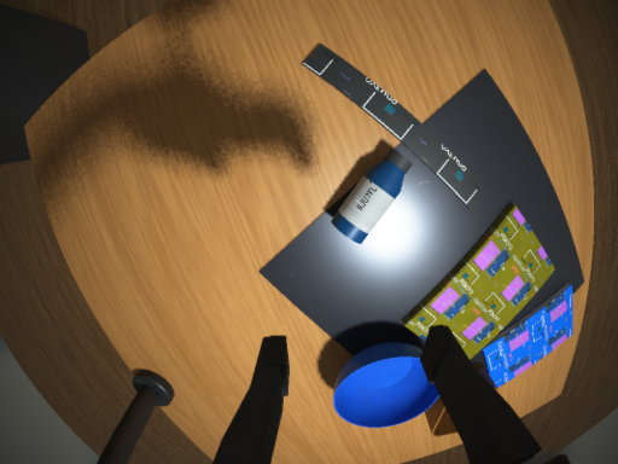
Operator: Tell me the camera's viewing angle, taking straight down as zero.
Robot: About 17°.
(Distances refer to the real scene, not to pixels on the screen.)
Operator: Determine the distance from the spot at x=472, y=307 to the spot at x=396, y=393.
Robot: About 0.188 m.
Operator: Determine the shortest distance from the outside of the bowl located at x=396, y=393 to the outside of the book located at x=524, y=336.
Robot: About 0.104 m.
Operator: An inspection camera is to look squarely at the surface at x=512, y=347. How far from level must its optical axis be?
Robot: About 90°.
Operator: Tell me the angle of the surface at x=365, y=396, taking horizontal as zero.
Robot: About 47°.
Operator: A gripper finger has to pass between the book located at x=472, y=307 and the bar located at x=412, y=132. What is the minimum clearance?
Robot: About 0.044 m.
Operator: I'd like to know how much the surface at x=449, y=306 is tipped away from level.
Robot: About 0°.
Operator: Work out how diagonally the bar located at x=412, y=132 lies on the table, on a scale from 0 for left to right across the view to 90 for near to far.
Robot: About 38°.
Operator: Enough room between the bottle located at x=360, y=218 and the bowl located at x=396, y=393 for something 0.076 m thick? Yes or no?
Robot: Yes.
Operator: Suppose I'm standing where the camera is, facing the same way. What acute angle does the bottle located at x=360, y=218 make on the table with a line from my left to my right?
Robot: About 56°.
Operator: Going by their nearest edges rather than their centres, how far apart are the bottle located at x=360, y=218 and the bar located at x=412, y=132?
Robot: About 0.016 m.
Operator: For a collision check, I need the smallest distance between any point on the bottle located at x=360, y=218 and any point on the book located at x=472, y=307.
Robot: About 0.137 m.
